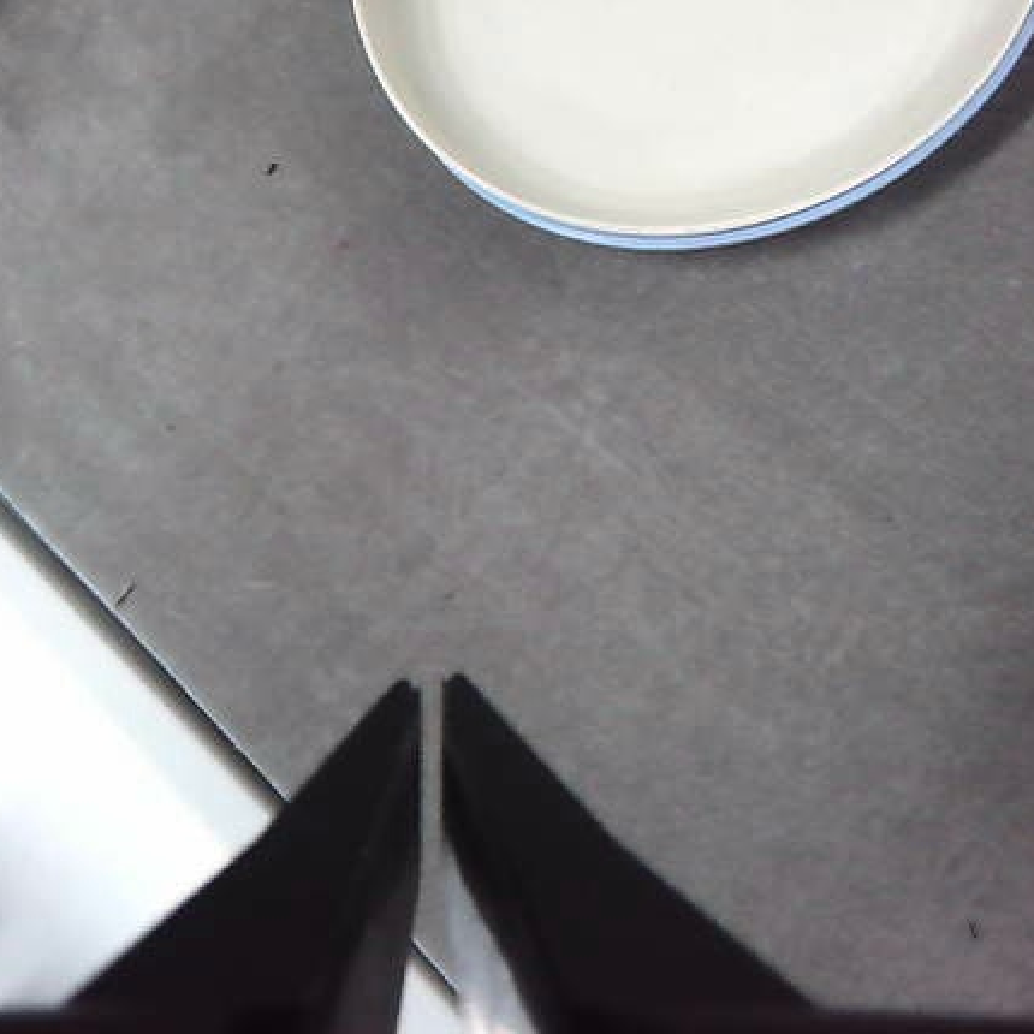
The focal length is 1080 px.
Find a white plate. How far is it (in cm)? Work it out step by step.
Location: (650, 61)
Edge pixels: (373, 63), (1011, 63)
Apparent span = 1011 - 373 = 638 px
Actual span ≈ 18.3 cm
Distance = focal length × actual span / apparent span = 1080 × 18.3 / 638 = 31.0 cm
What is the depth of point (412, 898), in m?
0.112
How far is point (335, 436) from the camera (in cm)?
35.6
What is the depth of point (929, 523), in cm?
29.4
